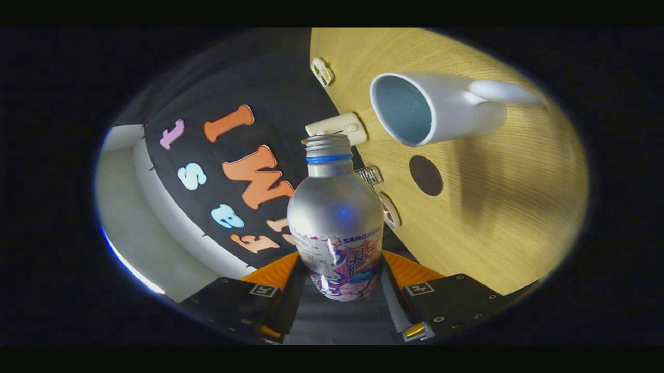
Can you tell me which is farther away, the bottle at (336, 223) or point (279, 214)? point (279, 214)
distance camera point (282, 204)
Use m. 0.990 m
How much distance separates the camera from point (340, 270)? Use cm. 10.0 cm
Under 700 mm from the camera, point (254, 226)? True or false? false
